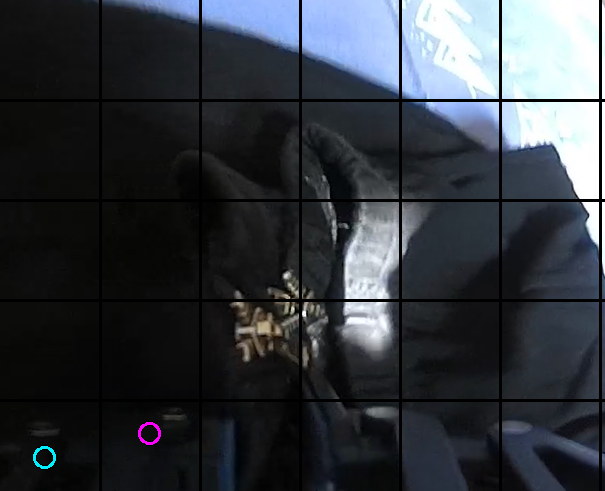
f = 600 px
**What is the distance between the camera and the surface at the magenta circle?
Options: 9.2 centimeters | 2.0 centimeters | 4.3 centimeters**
9.2 centimeters

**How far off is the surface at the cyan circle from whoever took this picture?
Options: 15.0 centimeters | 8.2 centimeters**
8.2 centimeters

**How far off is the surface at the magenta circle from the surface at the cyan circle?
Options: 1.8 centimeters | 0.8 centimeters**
1.8 centimeters

